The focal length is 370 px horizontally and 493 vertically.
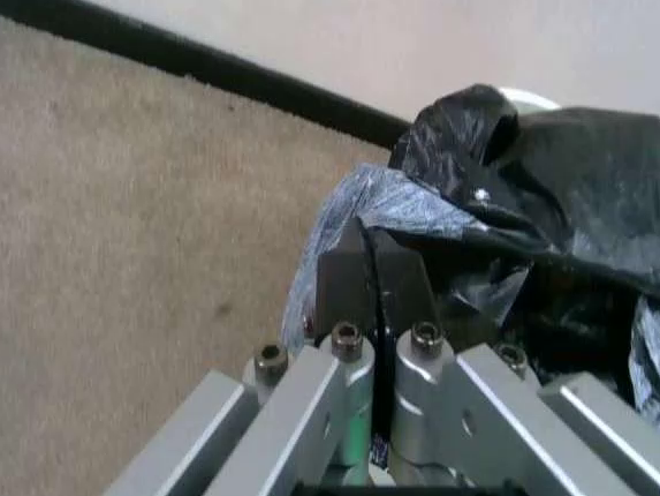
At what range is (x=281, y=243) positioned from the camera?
0.52m

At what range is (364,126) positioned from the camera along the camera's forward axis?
663mm

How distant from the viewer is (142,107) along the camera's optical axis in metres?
0.54

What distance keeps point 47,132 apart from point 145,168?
12.1 centimetres

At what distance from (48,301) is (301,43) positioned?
1.376 feet

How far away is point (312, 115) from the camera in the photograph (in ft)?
2.12

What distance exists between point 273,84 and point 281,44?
5.4cm

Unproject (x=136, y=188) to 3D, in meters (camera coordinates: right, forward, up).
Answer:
(-0.248, 0.477, 0.057)

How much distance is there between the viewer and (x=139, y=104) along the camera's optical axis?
0.54 m

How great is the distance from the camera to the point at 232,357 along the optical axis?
1.377 ft

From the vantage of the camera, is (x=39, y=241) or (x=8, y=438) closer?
(x=8, y=438)

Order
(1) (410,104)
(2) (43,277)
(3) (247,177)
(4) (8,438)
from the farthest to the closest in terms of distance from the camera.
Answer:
(1) (410,104), (3) (247,177), (2) (43,277), (4) (8,438)

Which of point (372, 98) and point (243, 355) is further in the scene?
point (372, 98)

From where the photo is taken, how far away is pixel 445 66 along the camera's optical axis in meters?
0.60

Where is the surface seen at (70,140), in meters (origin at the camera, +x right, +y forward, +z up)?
(-0.334, 0.477, 0.104)

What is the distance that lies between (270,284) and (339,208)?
0.35 meters

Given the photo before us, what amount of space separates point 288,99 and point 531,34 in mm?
388

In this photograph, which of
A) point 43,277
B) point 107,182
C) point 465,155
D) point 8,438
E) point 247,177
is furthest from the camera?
point 247,177

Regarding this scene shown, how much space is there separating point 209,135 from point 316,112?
18.6 cm

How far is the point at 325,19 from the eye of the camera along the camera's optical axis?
0.55 meters

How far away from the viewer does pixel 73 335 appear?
374 mm

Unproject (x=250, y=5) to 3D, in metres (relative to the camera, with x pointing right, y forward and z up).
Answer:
(-0.115, 0.539, 0.266)

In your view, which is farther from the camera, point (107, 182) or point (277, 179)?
point (277, 179)
